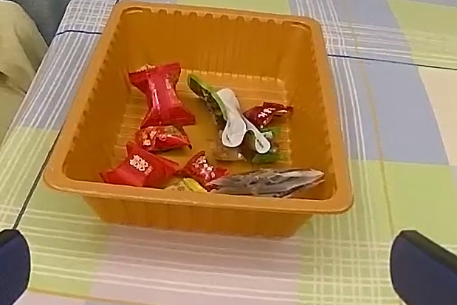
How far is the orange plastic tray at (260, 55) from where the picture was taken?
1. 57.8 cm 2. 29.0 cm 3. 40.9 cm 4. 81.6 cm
1
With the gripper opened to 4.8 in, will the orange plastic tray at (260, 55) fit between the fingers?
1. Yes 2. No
2
